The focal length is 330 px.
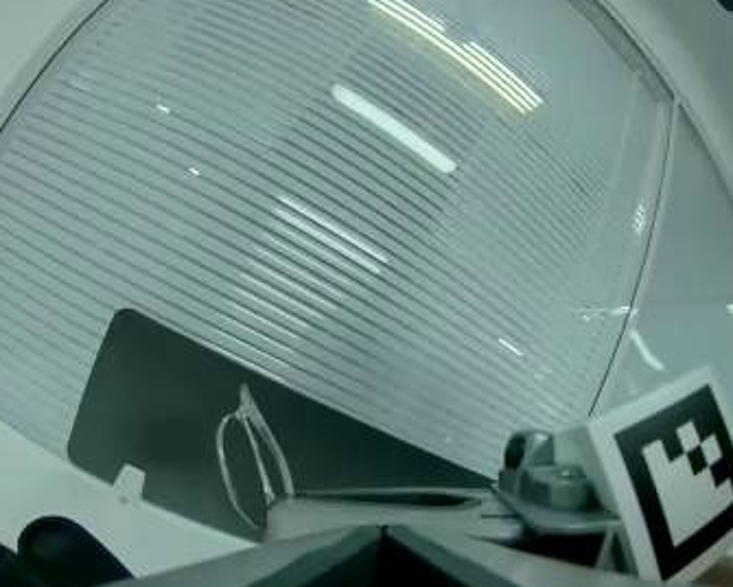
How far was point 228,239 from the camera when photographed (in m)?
0.44

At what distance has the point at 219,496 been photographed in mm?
371

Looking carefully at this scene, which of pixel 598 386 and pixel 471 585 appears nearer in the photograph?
pixel 471 585

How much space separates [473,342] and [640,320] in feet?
1.67

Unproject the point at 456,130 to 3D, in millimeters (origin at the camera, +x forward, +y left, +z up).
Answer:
(569, -154, 292)

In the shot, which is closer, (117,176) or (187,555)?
(187,555)

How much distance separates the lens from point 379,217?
1.668ft

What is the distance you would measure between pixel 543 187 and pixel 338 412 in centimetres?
57.3

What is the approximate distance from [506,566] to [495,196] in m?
0.60

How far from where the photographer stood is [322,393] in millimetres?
449

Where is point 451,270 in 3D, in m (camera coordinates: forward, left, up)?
(0.532, -0.137, 0.040)

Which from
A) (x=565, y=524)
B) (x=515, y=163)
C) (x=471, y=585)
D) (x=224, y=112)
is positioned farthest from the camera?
(x=515, y=163)

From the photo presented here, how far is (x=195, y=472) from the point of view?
36.7 cm

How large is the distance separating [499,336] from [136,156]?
2.063 ft

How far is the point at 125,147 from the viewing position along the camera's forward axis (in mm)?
417

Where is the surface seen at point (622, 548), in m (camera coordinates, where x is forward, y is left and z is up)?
(0.065, -0.080, -0.074)

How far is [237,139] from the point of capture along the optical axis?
1.518 feet

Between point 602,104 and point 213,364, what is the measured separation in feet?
3.40

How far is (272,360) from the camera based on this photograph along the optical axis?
0.44m

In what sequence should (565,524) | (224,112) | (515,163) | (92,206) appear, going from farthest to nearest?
(515,163), (224,112), (92,206), (565,524)

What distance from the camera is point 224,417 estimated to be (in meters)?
0.39

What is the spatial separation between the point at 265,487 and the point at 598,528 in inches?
16.81
